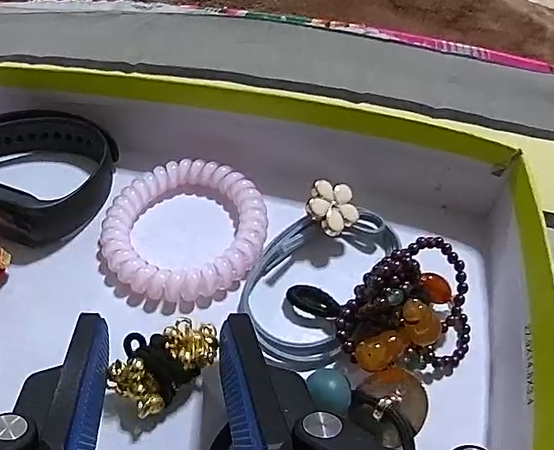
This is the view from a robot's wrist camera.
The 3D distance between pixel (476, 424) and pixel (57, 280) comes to 13.1 cm.
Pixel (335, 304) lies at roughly 14.1 cm from the camera.
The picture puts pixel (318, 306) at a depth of 14.2 cm.
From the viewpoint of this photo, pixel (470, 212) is 16.7 cm away.
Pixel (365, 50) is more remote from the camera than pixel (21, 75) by 6.5 cm.
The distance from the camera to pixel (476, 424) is 12.7 cm.
